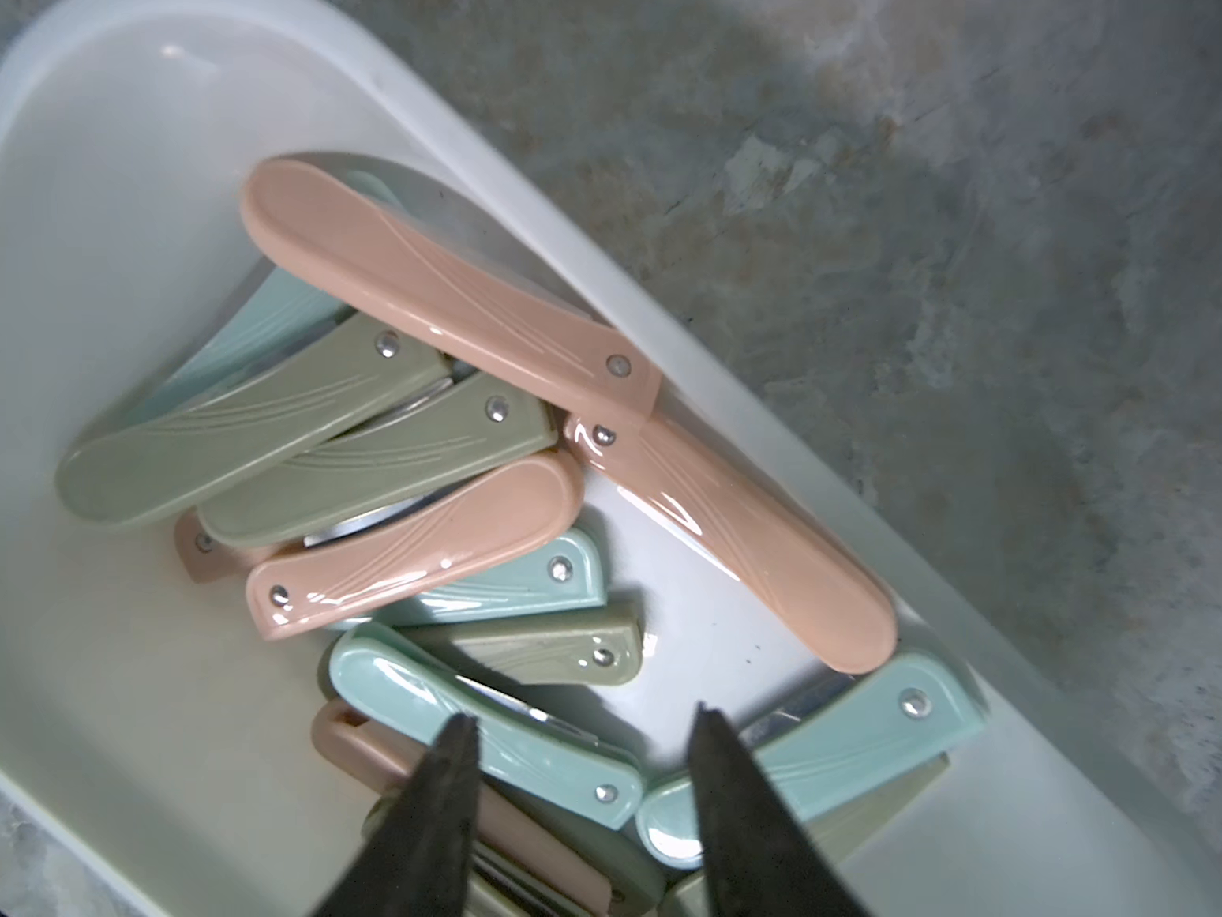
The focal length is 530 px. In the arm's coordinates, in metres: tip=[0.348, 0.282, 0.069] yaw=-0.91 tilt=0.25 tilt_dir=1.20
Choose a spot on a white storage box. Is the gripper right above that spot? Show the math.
White storage box: at (101, 682)
Going straight down, the gripper lands at: (601, 587)
Offset right in the image ≈ -0.132 m
Offset up in the image ≈ -0.023 m
Image right, in the arm's axes = (cos(yaw), sin(yaw)) = (cos(-0.91), sin(-0.91)) = (0.614, -0.790)
Image up, in the arm's axes = (-sin(yaw), cos(yaw)) = (0.790, 0.614)
Move = offset right × image right + offset up × image up = -0.132 × (0.614, -0.790) + (-0.023) × (0.790, 0.614) = (-0.099, 0.090) m
Goal = tip + move = (0.348, 0.282) + (-0.099, 0.090) = (0.249, 0.372) m
Distance to move = √((-0.099)² + 0.090²) = 0.134 m
Lined up (within 0.02 m)? 0.134 ≥ 0.02, so no
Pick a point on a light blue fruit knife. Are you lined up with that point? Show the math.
Light blue fruit knife: at (401, 688)
Going straight down, the gripper lands at: (601, 587)
Offset right in the image ≈ -0.054 m
Offset up in the image ≈ -0.027 m
Image right, in the arm's axes = (cos(yaw), sin(yaw)) = (cos(-0.91), sin(-0.91)) = (0.614, -0.790)
Image up, in the arm's axes = (-sin(yaw), cos(yaw)) = (0.790, 0.614)
Move = offset right × image right + offset up × image up = -0.054 × (0.614, -0.790) + (-0.027) × (0.790, 0.614) = (-0.054, 0.026) m
Goal = tip + move = (0.348, 0.282) + (-0.054, 0.026) = (0.294, 0.308) m
Distance to move = √((-0.054)² + 0.026²) = 0.060 m
Lined up (within 0.02 m)? 0.060 ≥ 0.02, so no
